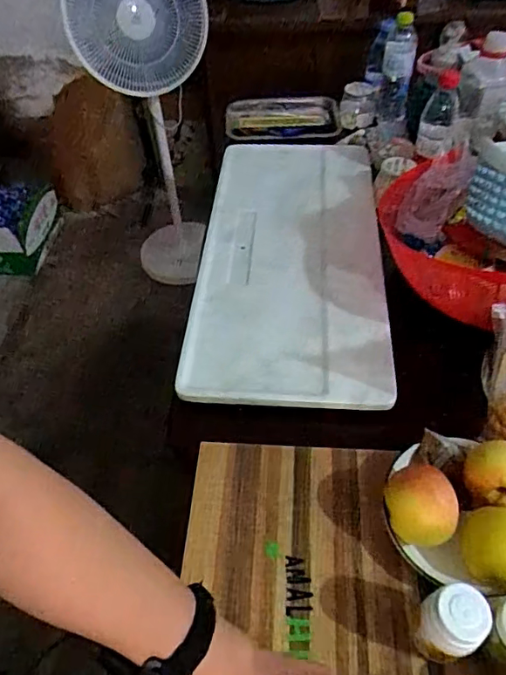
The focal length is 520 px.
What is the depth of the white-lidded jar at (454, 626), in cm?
47.9
